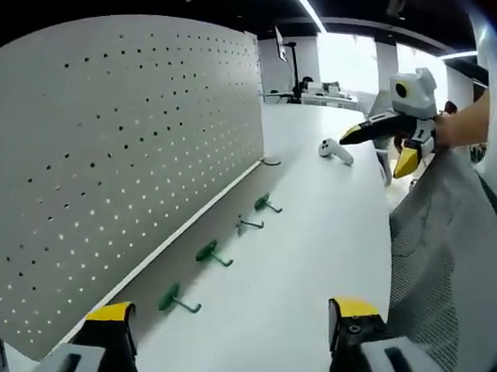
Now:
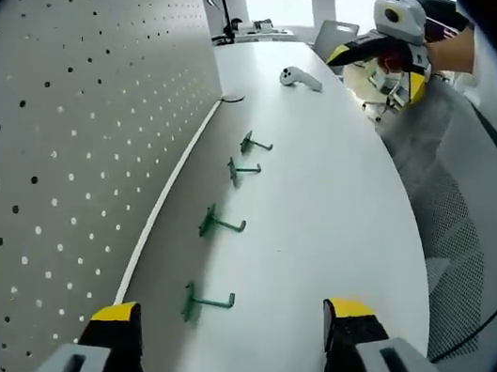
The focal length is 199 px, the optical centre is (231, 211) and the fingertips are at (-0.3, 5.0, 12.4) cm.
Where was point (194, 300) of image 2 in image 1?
[173, 298]
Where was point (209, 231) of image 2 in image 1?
[205, 260]
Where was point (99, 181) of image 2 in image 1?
[126, 210]
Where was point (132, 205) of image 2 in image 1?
[147, 233]
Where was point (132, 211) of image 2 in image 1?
[146, 238]
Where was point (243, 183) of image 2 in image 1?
[245, 234]
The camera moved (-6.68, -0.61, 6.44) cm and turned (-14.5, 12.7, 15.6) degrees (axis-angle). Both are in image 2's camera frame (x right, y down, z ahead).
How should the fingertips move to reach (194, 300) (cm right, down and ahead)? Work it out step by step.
Same point in image 1: (173, 298)
Lens distortion: noticeable, but triangulation still works here
Without the rotation = (173, 298) rotated by (14.5, -12.7, -15.6) degrees = (149, 265)
Disparity in x = 149 - 194 = -45 px
Pixels from centre = 149 - 231 = -82 px
Depth = (focal length * move right - pixels from centre * move ahead) / disparity = (199 * (-6.68) - (-82) * 6.44) / (-45) = (-1329.32 - (-528.08)) / (-45) = -801.24 / (-45) = 17.8 cm
Right of the camera ~ -3.6 cm
Down from the camera ~ 8.6 cm
From the fingertips = (right, down, depth) - fingertips = (-3.6, 8.6, 17.8) - (-0.3, 5.0, 12.4) = (-3.3, 3.6, 5.4) cm
If I closed now, would that point be between the fingertips? no
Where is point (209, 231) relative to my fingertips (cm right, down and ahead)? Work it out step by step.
Same point in image 1: (205, 260)
Lens distortion: small
Without the rotation = (205, 260) rotated by (14.5, -12.7, -15.6) degrees = (168, 221)
Disparity in x = 168 - 209 = -41 px
Pixels from centre = 168 - 231 = -63 px
Depth = (focal length * move right - pixels from centre * move ahead) / disparity = (199 * (-6.68) - (-63) * 6.44) / (-41) = (-1329.32 - (-405.72)) / (-41) = -923.6 / (-41) = 22.5 cm
Right of the camera = (x - centre x) * depth / focal length = (209 - 231) * 22.5 / 199 = -2.5 cm
Down from the camera = (y - centre y) * depth / focal length = (231 - 211) * 22.5 / 199 = 2.3 cm
From the fingertips = (right, down, depth) - fingertips = (-2.5, 2.3, 22.5) - (-0.3, 5.0, 12.4) = (-2.2, -2.7, 10.1) cm
If I closed now, would that point be between the fingertips? no
